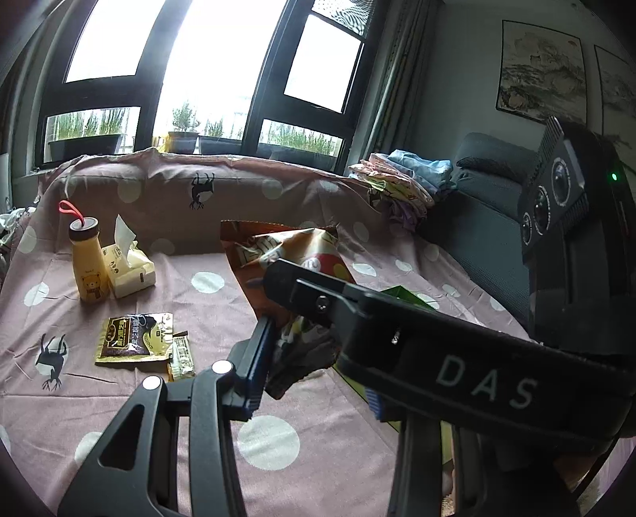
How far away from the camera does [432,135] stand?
1253 mm

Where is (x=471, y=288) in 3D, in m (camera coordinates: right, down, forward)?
(0.512, 0.095, 0.701)

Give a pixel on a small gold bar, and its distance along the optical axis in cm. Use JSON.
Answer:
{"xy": [182, 356], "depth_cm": 26.7}

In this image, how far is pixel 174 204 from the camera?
1.668 feet

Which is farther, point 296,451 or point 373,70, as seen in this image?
point 373,70

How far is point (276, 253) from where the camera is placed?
0.391 ft

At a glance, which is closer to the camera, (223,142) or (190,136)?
(190,136)

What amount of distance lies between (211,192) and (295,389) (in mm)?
499

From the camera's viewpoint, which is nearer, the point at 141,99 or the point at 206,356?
the point at 206,356

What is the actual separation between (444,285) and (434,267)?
0.087 metres

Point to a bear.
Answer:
(88, 263)

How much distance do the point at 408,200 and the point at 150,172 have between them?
86.3cm

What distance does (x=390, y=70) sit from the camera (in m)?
1.124

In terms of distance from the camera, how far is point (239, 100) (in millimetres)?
1055

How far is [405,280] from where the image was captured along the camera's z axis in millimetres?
670

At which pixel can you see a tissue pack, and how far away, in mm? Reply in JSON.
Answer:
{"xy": [129, 265], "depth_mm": 324}

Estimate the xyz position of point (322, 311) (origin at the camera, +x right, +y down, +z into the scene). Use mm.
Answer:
(1, 17, 79)

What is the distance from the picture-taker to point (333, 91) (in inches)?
49.68

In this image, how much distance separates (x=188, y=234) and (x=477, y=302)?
33.86 inches

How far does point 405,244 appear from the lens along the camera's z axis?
2.725 feet
